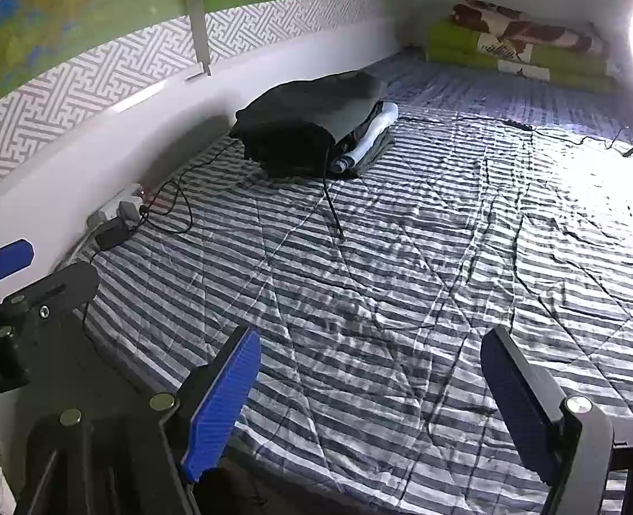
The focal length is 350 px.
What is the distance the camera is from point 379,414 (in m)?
0.327

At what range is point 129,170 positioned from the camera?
2.399 ft

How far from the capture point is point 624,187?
50.4 cm

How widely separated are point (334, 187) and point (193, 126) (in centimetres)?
46.1

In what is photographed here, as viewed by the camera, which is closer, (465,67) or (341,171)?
(341,171)

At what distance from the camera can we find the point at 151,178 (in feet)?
2.597

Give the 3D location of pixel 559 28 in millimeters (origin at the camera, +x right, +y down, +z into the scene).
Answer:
(943, -928, 954)

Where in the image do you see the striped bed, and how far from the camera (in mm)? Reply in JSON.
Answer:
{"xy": [481, 271], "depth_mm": 437}

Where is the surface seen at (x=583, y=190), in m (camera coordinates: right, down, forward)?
(0.494, -0.122, 0.517)

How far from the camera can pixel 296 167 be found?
2.171 feet

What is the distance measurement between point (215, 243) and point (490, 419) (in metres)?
0.478

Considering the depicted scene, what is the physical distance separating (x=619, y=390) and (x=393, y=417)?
25.9 cm

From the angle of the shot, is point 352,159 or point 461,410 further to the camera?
point 352,159

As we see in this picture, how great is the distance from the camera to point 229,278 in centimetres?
51.1

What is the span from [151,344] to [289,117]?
1.403ft

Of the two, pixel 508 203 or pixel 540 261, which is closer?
pixel 540 261

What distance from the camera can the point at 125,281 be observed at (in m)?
0.546

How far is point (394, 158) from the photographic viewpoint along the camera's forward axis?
2.276 feet
